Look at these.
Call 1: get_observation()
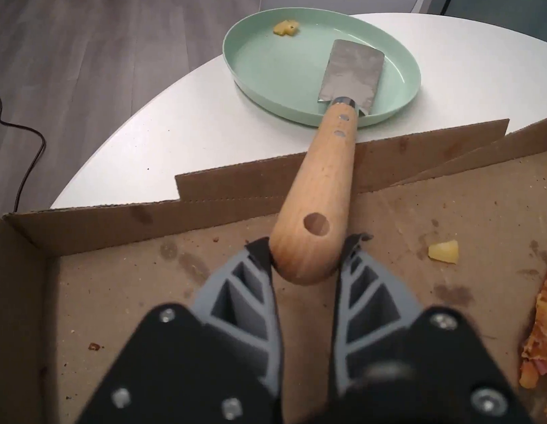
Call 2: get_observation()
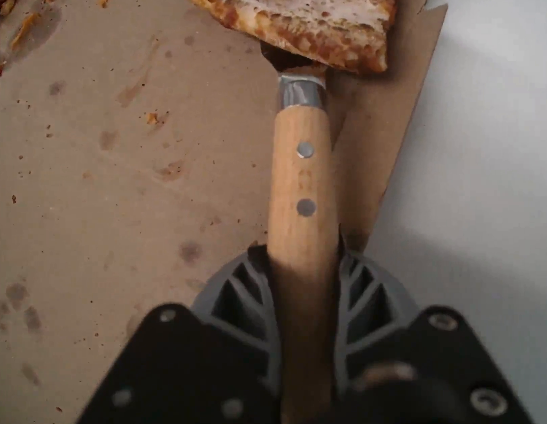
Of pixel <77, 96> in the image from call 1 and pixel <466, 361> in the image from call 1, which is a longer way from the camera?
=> pixel <77, 96> in the image from call 1
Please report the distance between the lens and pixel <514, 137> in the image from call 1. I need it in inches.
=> 9.3 inches
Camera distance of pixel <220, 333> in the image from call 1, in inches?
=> 3.2 inches
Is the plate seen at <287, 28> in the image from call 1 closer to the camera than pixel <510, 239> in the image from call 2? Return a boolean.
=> false
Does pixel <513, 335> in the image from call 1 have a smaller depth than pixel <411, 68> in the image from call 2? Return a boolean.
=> false
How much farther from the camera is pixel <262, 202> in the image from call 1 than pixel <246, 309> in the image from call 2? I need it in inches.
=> 4.3 inches
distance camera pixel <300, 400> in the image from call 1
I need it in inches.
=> 6.0 inches
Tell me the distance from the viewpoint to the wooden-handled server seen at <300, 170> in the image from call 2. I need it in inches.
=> 4.1 inches
